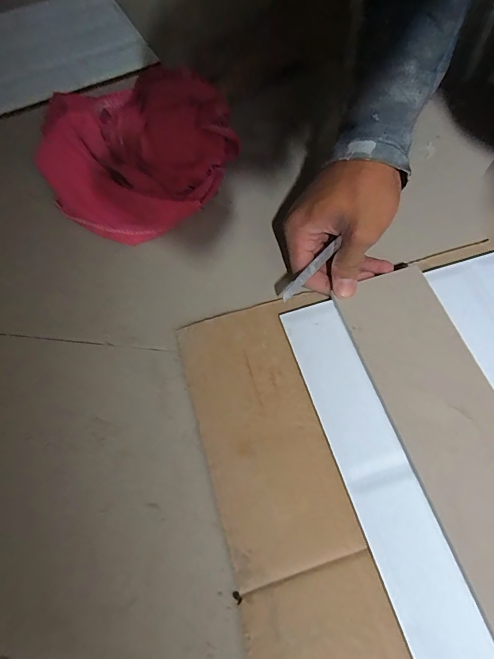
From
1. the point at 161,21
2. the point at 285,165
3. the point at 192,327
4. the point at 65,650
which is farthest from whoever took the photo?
the point at 161,21

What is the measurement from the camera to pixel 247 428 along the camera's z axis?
29.8 centimetres

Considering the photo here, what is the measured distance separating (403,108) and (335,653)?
0.379 m

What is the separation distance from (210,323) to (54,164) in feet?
0.752

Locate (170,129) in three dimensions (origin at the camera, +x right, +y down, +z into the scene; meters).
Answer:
(-0.075, -0.197, 0.368)

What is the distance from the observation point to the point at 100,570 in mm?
262

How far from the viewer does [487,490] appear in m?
0.264

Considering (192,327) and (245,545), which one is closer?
(245,545)

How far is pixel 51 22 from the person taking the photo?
0.548 meters

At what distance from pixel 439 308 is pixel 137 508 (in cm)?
29.8

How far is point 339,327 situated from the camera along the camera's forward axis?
33.0cm

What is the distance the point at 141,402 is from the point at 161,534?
10.2cm

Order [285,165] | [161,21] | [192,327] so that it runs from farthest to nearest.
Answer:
[161,21], [285,165], [192,327]

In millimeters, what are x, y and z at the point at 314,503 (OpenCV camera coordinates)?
(50, 127, 275)

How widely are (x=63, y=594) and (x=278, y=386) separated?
211mm

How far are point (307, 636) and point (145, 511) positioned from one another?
0.136m

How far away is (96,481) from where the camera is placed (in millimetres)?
288

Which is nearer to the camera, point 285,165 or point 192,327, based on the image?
point 192,327

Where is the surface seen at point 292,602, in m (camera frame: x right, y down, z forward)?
(0.030, 0.182, 0.251)

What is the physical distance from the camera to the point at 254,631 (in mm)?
245

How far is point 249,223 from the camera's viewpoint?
1.345ft

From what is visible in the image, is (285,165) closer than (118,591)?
No

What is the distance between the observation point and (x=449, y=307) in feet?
1.089
